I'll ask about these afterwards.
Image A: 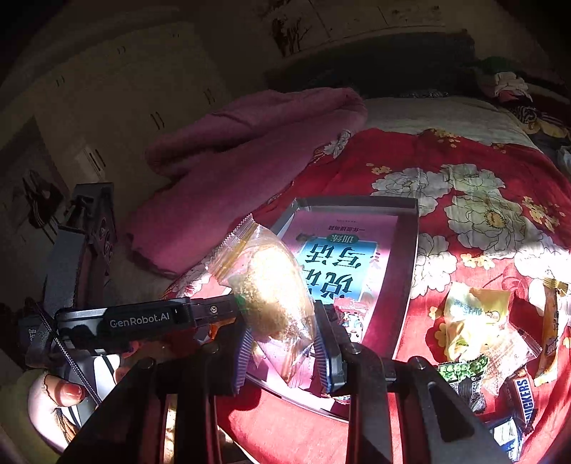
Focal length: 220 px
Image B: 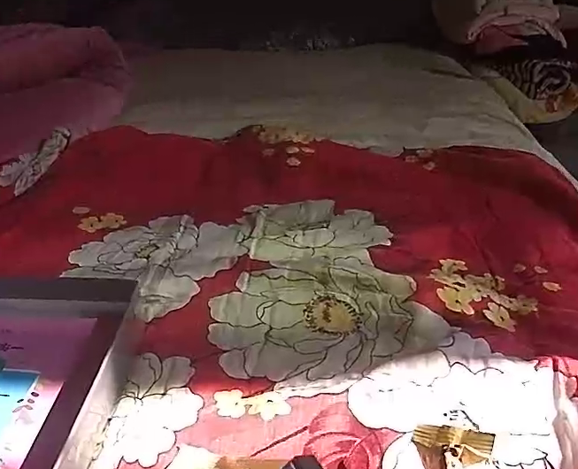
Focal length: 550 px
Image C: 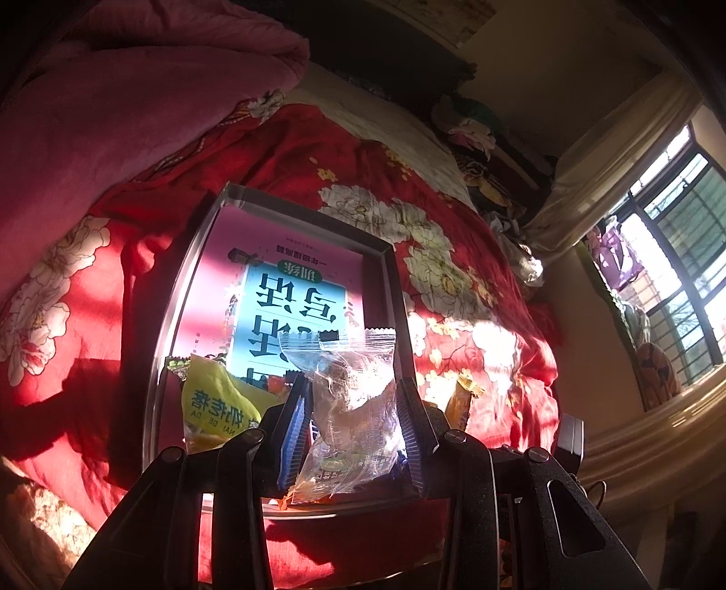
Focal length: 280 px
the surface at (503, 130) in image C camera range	136.6 centimetres
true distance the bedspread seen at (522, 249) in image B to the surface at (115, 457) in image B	38.2 centimetres
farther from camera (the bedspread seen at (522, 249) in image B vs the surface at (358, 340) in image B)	the bedspread seen at (522, 249) in image B
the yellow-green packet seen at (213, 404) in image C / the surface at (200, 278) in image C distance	12.7 centimetres
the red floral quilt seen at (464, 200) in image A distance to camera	25.9 centimetres
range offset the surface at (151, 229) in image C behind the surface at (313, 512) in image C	4.4 centimetres
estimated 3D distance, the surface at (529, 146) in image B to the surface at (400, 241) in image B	49.6 centimetres
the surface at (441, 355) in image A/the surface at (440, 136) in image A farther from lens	the surface at (440, 136) in image A
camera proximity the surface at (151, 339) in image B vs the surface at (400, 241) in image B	the surface at (151, 339) in image B
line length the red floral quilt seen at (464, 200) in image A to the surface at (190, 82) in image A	280.8 centimetres
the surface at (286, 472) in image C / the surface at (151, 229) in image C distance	25.3 centimetres
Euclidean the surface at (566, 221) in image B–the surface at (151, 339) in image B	42.8 centimetres
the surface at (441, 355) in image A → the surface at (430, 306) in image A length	5.8 centimetres
